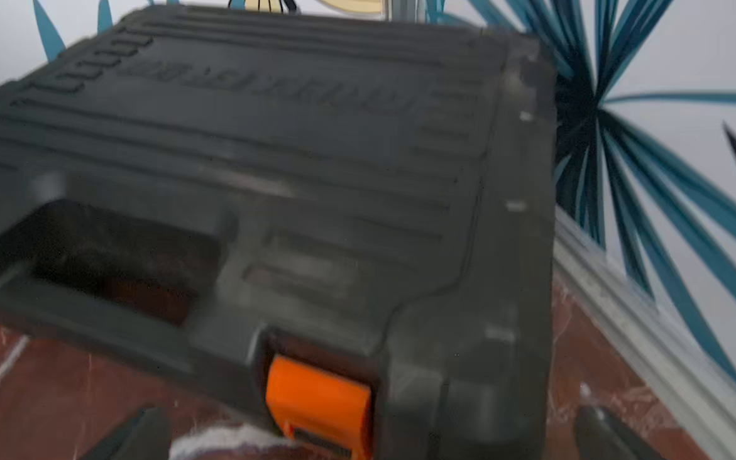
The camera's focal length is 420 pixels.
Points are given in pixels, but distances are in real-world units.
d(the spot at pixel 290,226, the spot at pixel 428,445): 9.1 cm.
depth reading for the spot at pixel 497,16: 35.1 cm.
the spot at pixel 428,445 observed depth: 14.0 cm.
